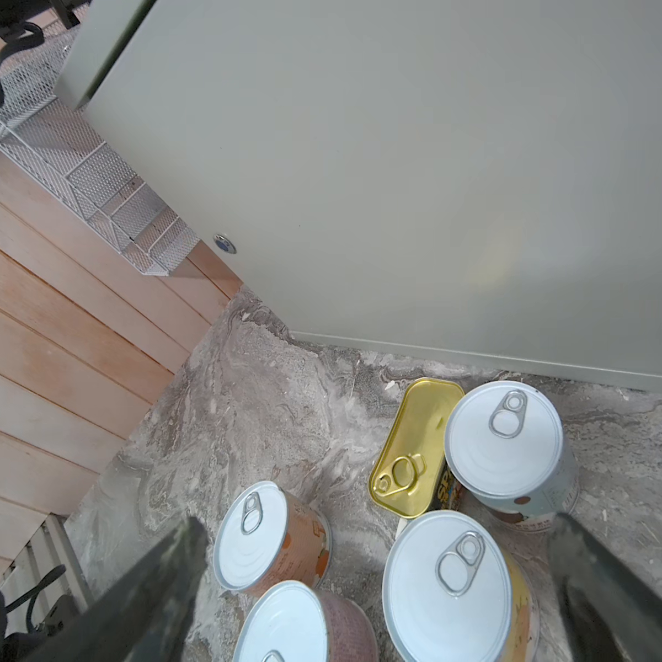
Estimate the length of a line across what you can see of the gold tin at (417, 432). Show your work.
Physical span: about 10.2 cm
Edges: (405, 517), (425, 378)
Span in pixels = sqrt((425 - 405)^2 + (517 - 378)^2) = 140 px
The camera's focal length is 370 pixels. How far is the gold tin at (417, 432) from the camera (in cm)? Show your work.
Depth = focal length * physical span / span in pixels = 370 * 10.2 / 140 = 27.0 cm
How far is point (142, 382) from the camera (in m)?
0.714
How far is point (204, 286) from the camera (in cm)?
78.8
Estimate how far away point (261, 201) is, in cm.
30.6
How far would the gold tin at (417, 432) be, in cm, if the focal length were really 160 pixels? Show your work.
Depth = focal length * physical span / span in pixels = 160 * 10.2 / 140 = 11.7 cm
